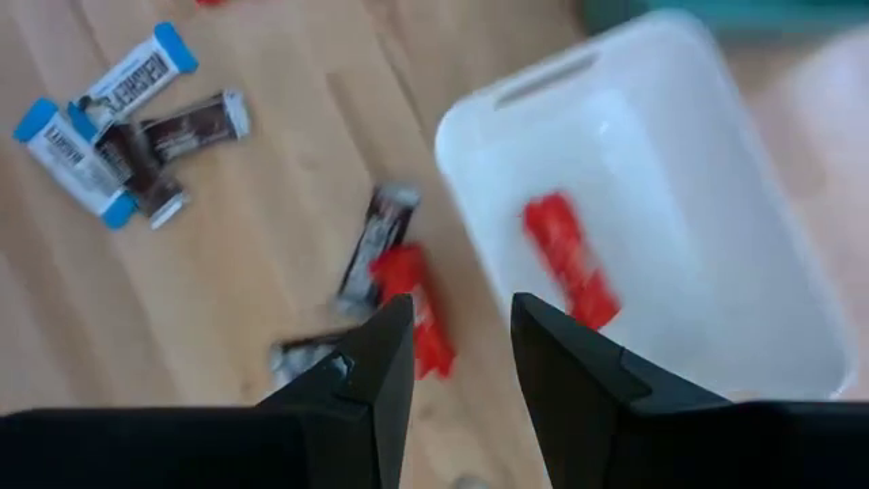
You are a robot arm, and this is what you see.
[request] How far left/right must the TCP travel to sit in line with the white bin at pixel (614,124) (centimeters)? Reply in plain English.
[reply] The lateral move that lines the hand up with the white bin at pixel (614,124) is 10.5cm right.
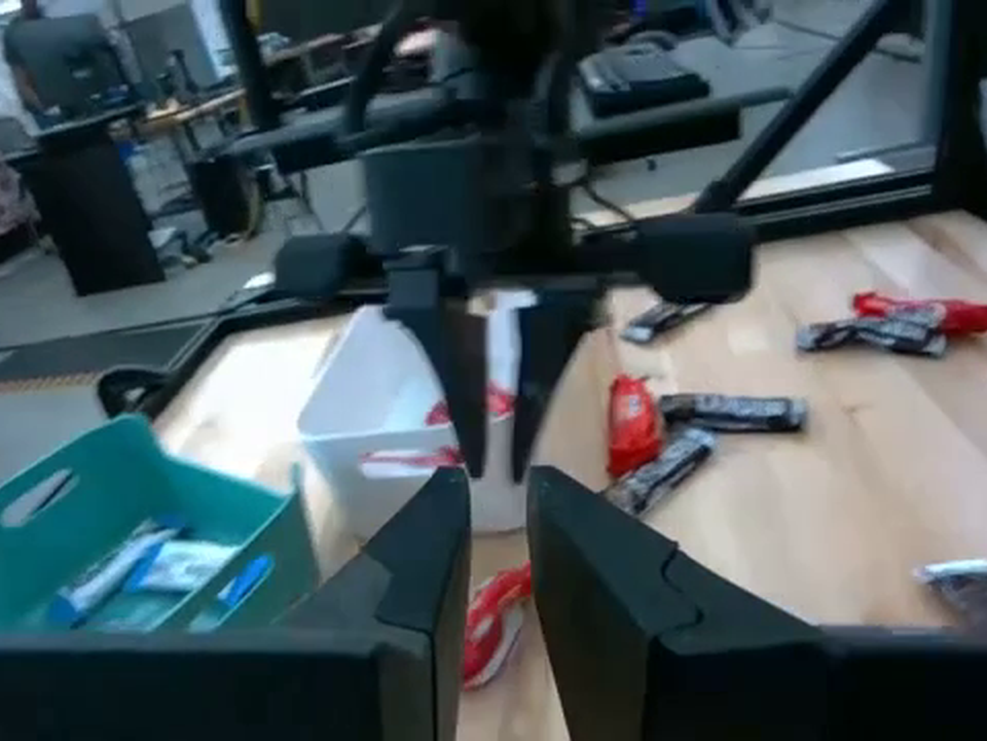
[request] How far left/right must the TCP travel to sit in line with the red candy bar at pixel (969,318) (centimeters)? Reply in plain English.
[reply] The lateral move that lines the hand up with the red candy bar at pixel (969,318) is 31.8cm right.
